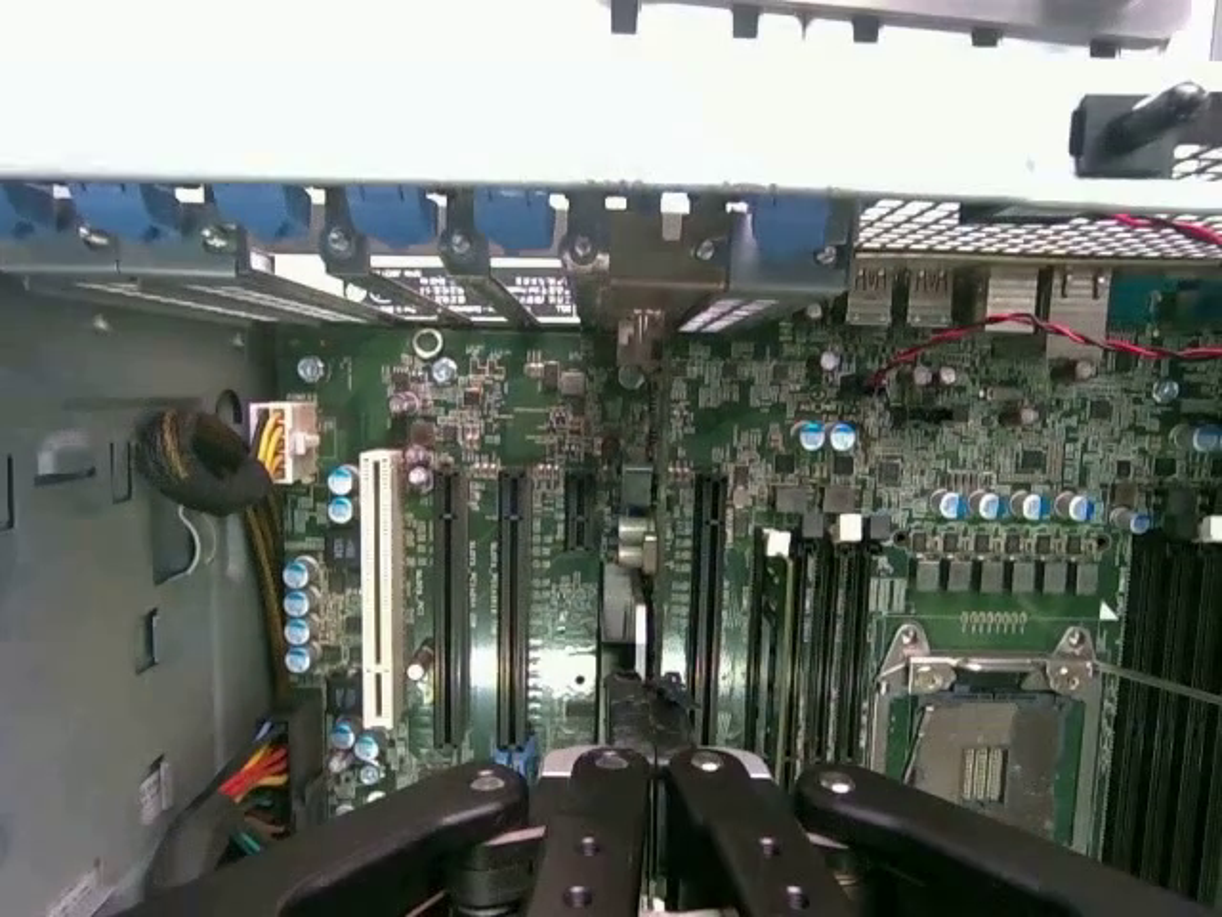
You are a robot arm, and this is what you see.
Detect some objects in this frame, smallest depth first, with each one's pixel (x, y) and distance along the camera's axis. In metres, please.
1. black cable bundle: [193, 459], 0.177 m
2. green motherboard: [913, 577], 0.242 m

